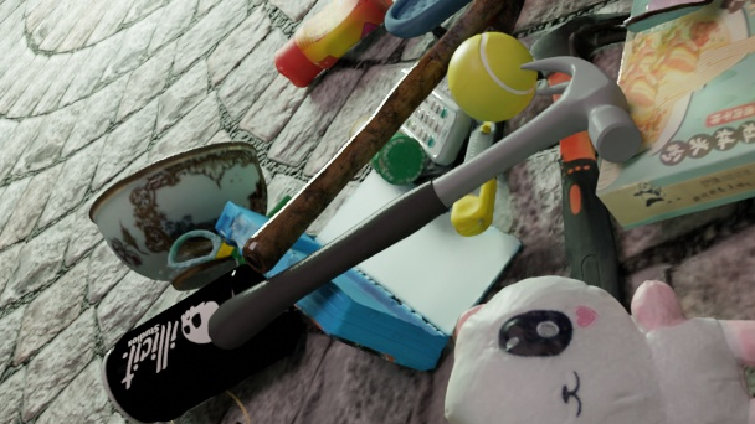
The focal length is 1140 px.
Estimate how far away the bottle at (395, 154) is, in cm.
95.1
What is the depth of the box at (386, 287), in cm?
85.6
